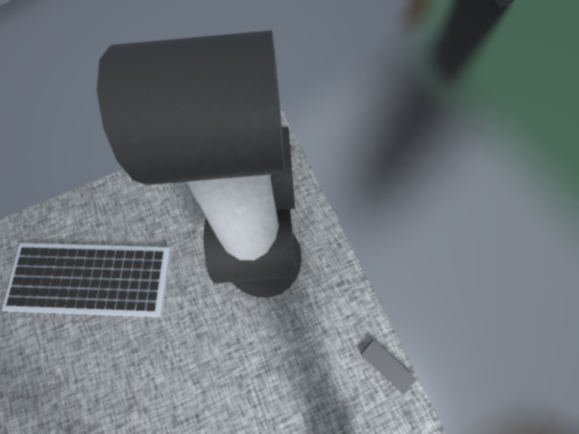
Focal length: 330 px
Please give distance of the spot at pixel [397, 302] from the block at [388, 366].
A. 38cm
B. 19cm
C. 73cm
C
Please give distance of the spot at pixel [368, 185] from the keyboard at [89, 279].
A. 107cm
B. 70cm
A
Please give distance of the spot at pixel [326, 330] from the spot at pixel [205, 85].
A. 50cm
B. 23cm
A
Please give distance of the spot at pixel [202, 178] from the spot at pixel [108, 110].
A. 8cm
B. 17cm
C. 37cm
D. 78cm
A
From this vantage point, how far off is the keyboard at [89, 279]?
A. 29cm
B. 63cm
B
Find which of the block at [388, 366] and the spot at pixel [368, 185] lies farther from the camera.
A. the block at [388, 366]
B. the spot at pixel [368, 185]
B
